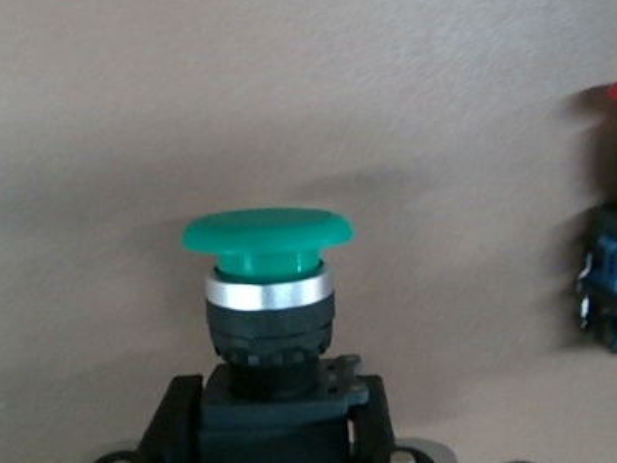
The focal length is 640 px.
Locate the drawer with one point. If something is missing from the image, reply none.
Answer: none
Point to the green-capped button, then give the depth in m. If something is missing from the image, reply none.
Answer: [267, 275], 0.135 m
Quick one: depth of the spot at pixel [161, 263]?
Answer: 0.191 m
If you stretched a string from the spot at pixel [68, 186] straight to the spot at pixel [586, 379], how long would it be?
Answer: 0.169 m
